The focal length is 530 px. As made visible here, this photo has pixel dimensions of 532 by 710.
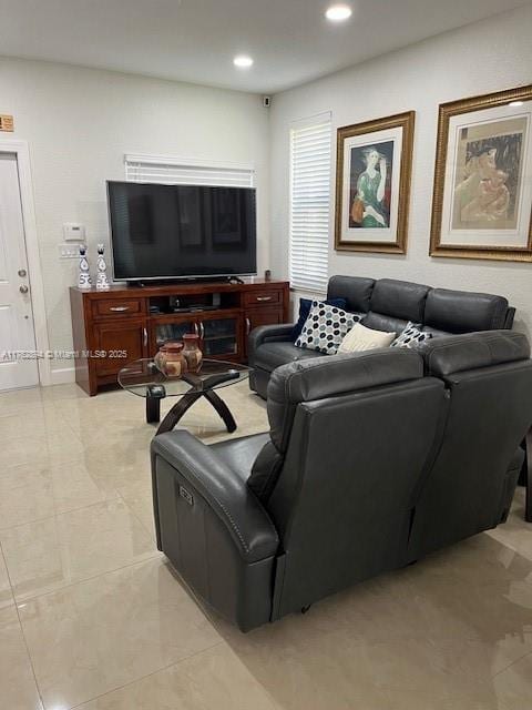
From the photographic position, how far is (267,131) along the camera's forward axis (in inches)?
214

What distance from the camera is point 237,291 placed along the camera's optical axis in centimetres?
496

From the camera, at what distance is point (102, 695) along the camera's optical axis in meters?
1.62

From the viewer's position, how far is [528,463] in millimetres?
2572

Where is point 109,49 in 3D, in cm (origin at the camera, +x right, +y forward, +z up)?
(-115, 388, 224)

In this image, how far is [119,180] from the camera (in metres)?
4.70

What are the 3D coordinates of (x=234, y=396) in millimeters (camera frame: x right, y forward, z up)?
(-267, 4469, -352)

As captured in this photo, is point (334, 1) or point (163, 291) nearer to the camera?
point (334, 1)

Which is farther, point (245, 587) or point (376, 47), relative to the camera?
point (376, 47)

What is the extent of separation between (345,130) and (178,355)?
254 cm

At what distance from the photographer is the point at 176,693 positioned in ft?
5.33

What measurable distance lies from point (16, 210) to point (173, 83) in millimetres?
1810

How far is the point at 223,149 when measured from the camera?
520cm

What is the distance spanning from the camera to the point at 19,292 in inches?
177

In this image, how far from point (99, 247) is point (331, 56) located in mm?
2453

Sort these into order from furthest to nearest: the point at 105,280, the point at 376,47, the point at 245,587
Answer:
1. the point at 105,280
2. the point at 376,47
3. the point at 245,587

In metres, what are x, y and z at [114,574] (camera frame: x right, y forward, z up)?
(-0.63, 2.19, -0.91)

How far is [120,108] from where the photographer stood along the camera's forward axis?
4.59 meters

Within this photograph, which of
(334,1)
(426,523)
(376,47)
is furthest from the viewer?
(376,47)

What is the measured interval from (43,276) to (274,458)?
361cm

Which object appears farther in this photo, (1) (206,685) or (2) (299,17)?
(2) (299,17)

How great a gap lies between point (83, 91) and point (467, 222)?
10.7 feet

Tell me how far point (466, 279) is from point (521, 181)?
704 mm
